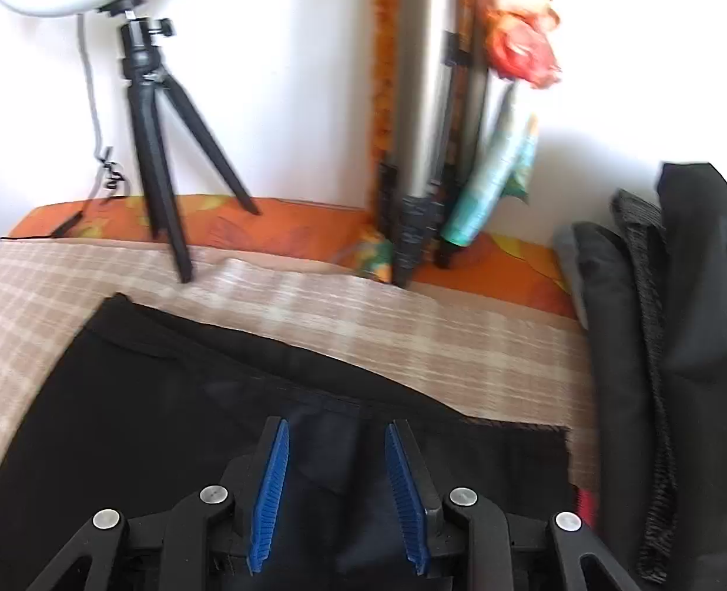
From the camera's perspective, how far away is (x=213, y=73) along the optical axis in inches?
9.59

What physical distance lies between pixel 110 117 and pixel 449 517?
1.441 feet

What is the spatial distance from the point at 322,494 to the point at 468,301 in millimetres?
155

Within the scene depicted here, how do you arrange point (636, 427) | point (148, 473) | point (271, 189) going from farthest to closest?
point (271, 189), point (148, 473), point (636, 427)

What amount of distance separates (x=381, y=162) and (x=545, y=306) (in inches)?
6.07

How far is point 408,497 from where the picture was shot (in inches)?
3.27

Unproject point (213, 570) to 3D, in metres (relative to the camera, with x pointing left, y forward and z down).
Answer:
(0.028, 0.051, 0.053)

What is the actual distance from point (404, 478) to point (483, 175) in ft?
0.545

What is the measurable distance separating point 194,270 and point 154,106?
5.09 inches

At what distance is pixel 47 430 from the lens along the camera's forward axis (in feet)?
0.526

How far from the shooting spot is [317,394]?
0.612ft

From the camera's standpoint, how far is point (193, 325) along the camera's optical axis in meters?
0.218

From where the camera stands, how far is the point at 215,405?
18.3 centimetres

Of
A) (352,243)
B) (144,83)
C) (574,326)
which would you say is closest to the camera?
(144,83)

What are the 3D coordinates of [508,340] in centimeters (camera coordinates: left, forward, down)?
(-9.3, 21.9, 2.7)

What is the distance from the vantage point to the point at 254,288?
24.7cm

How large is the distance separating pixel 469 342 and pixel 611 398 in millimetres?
95

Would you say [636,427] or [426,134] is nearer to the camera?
[636,427]

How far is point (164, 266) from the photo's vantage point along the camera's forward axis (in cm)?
26.9

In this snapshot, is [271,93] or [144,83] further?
[271,93]

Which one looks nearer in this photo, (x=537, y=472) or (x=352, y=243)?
(x=537, y=472)

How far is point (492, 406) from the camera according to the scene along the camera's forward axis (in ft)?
0.619

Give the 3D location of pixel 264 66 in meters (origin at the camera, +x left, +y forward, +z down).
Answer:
(0.072, 0.236, -0.180)
